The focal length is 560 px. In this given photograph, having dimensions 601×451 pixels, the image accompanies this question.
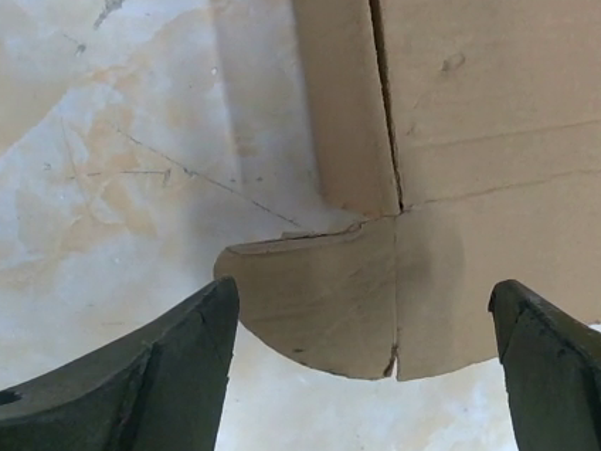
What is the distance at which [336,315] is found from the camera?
0.16m

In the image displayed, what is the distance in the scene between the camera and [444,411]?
242mm

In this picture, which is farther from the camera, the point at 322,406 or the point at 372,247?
the point at 322,406

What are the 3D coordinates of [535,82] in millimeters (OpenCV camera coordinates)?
(71, -43, 160)

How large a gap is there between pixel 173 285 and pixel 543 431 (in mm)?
135

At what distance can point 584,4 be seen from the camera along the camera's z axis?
16.2cm

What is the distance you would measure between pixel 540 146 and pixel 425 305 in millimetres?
61

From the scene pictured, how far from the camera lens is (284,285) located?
0.522 ft

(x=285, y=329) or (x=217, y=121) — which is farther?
(x=217, y=121)

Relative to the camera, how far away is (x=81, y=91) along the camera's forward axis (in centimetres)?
18.5

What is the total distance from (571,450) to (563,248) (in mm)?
97

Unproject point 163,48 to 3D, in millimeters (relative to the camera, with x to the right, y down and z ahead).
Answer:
(-45, -59, 190)

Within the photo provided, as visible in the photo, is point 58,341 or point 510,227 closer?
point 510,227

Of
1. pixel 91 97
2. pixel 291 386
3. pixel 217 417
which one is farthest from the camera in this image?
pixel 291 386

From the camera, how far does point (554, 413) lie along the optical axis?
0.324 ft

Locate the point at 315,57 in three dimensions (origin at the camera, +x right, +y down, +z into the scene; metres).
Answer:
(0.006, -0.059, 0.194)

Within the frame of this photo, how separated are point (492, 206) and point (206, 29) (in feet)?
0.37

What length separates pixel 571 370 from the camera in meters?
0.09

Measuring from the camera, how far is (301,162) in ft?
0.68

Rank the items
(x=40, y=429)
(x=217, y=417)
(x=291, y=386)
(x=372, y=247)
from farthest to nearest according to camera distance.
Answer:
(x=291, y=386) > (x=372, y=247) > (x=217, y=417) > (x=40, y=429)

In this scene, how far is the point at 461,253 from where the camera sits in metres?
0.16

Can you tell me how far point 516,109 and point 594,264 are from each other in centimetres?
6.3

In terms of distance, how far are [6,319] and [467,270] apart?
5.78 inches
